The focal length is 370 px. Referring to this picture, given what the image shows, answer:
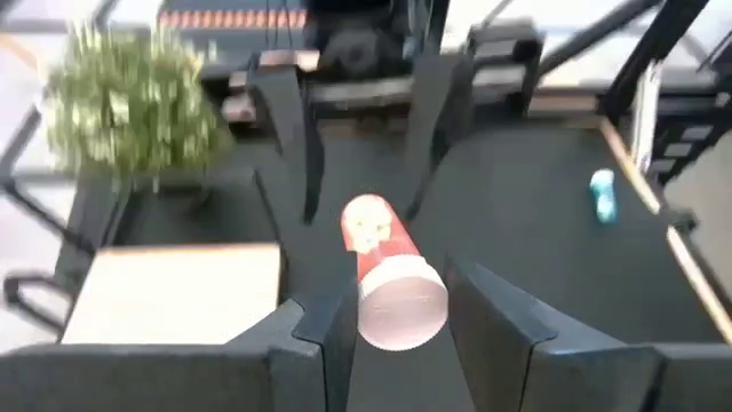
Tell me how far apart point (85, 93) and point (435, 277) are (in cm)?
36.9

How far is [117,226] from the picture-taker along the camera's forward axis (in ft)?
1.465

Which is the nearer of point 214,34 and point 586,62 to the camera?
point 586,62

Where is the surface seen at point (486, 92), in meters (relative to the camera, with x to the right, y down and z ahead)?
(0.068, -0.068, 0.214)

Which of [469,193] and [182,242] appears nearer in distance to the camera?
[182,242]

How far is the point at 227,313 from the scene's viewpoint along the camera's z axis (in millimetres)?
367

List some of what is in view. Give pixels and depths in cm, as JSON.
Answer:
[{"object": "white cap", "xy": [402, 306], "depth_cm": 9.8}]

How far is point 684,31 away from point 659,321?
0.388 m

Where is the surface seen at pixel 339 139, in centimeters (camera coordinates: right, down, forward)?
(-4.6, -10.8, 57.1)

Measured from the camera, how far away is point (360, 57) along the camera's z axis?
0.640 ft

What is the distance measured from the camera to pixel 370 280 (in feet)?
0.325

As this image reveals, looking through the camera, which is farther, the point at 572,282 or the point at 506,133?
the point at 506,133

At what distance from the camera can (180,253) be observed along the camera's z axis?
400 mm

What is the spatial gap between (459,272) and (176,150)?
34.5 cm

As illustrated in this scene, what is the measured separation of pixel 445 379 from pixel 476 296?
0.341 m

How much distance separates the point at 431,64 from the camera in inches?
7.06

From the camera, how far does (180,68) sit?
0.352 m

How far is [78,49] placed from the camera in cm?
32.8
